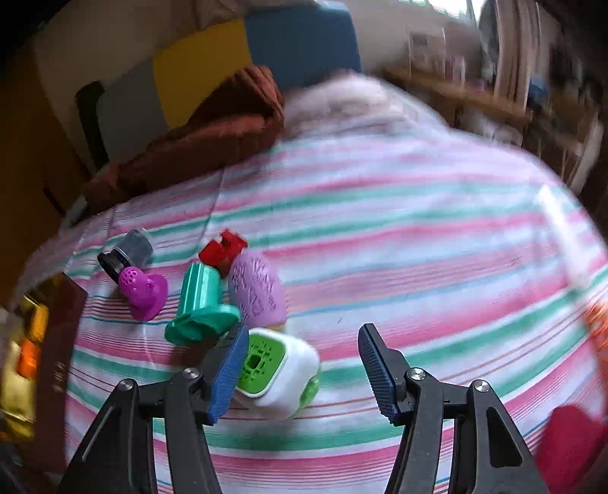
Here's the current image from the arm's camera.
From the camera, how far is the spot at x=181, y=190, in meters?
0.320

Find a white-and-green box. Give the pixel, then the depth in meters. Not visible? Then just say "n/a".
x=281, y=368, 0.114 metres

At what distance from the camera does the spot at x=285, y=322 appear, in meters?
0.170

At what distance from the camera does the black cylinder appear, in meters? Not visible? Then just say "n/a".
0.205

